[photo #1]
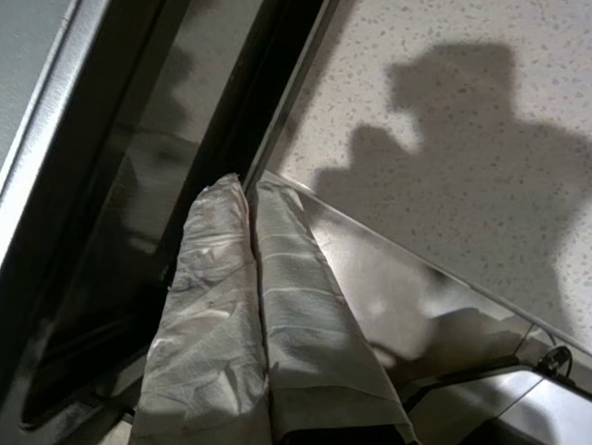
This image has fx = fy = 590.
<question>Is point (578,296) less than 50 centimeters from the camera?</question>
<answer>Yep</answer>
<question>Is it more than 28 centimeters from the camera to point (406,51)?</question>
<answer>Yep</answer>
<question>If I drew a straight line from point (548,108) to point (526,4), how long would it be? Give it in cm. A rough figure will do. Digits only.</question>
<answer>6</answer>
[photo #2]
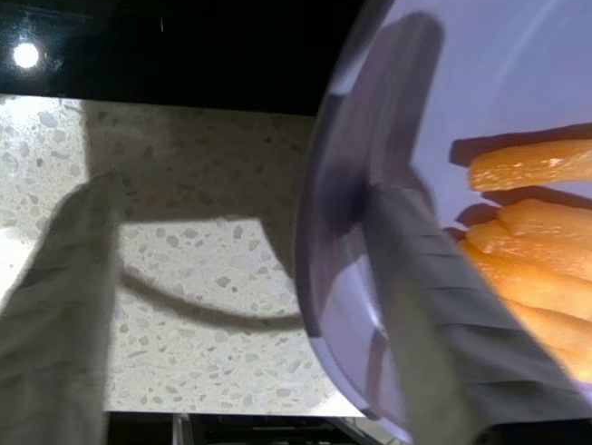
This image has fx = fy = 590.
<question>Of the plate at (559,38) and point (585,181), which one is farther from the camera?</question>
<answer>point (585,181)</answer>
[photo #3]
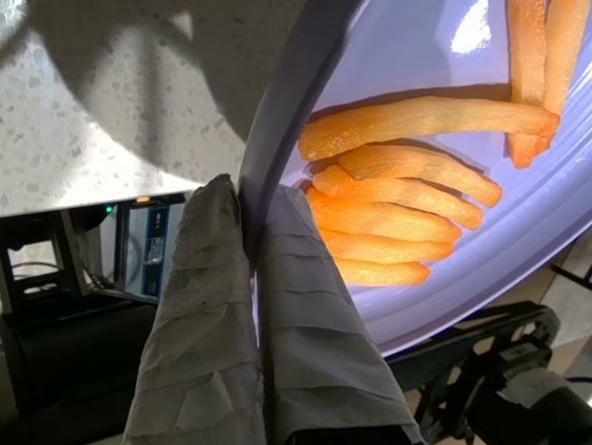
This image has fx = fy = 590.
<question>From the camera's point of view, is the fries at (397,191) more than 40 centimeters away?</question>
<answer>Nope</answer>
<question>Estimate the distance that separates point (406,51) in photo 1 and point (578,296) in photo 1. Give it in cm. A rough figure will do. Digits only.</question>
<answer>18</answer>
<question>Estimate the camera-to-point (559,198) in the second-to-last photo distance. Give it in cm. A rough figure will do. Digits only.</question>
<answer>16</answer>
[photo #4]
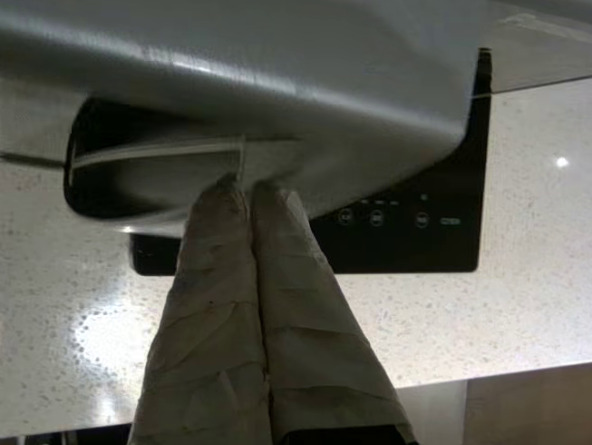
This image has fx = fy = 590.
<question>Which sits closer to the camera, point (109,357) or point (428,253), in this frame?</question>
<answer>point (109,357)</answer>
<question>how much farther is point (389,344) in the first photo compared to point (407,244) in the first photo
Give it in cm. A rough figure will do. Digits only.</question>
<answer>86</answer>
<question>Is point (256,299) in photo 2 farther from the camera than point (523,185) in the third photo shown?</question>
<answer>Nope</answer>
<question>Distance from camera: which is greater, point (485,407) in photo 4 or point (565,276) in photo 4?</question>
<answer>point (485,407) in photo 4</answer>
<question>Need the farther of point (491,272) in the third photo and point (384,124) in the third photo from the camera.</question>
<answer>point (491,272) in the third photo</answer>
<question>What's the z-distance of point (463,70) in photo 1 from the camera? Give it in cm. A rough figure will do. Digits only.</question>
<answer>39</answer>
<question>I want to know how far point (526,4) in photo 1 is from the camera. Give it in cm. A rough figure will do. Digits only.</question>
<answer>39</answer>
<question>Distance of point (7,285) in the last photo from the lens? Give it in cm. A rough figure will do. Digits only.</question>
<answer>33</answer>
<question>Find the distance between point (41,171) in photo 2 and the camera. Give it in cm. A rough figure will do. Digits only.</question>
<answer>13</answer>
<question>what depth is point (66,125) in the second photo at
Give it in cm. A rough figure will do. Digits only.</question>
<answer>13</answer>
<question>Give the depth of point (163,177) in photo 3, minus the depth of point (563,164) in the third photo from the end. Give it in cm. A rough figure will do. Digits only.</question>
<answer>8</answer>
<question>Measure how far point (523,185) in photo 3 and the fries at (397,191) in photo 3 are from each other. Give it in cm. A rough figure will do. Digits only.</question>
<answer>8</answer>
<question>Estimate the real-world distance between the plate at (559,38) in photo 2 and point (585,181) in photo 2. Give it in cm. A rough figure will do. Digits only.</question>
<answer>4</answer>
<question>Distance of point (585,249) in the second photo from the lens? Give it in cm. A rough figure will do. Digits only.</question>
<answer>17</answer>
